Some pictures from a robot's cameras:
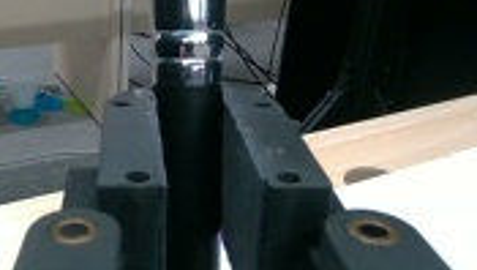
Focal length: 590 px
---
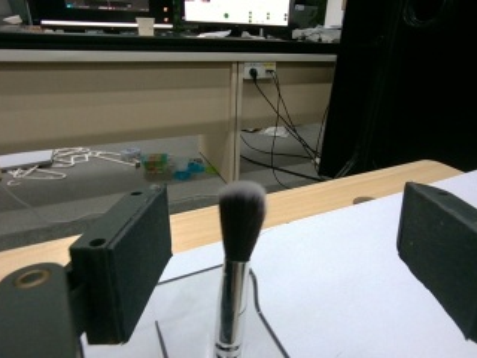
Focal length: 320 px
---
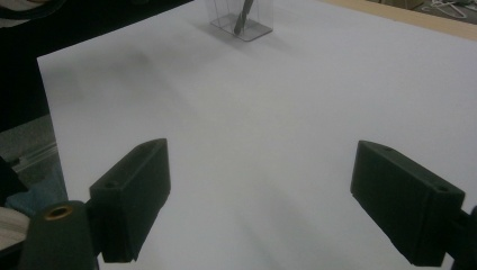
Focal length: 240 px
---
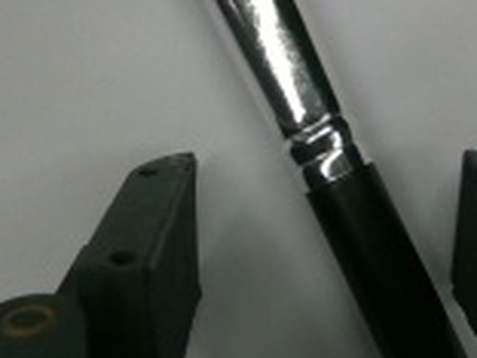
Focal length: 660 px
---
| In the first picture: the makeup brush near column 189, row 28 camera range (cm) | 10 |
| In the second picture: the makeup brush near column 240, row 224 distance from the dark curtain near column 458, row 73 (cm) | 118 |
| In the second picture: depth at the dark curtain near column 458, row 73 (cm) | 101 |
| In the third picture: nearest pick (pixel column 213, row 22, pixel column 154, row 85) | pixel column 154, row 85 |
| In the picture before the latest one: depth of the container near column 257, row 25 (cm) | 44 |
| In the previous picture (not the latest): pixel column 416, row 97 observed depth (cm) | 28 |
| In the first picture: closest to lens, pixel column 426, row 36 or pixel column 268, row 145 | pixel column 268, row 145 |
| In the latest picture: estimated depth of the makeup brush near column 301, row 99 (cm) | 9 |
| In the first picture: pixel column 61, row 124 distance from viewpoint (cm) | 184 |
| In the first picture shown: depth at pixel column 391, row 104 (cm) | 149 |
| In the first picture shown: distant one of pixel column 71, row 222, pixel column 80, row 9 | pixel column 80, row 9 |
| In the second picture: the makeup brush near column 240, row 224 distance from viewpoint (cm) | 14 |
